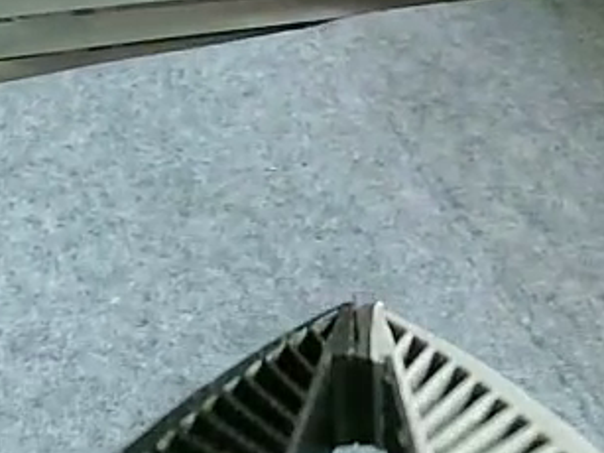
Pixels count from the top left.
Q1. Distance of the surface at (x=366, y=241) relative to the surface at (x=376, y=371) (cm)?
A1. around 31.8 centimeters

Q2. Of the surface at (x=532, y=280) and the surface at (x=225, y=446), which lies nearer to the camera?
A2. the surface at (x=225, y=446)

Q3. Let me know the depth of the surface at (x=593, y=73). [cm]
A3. around 55.4 centimeters

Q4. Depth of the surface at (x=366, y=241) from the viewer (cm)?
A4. around 43.5 centimeters

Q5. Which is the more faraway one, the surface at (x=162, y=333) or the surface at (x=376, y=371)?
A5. the surface at (x=162, y=333)

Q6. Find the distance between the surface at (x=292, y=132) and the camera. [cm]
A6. around 48.4 centimeters

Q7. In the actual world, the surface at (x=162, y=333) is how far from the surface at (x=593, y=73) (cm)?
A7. around 33.0 centimeters

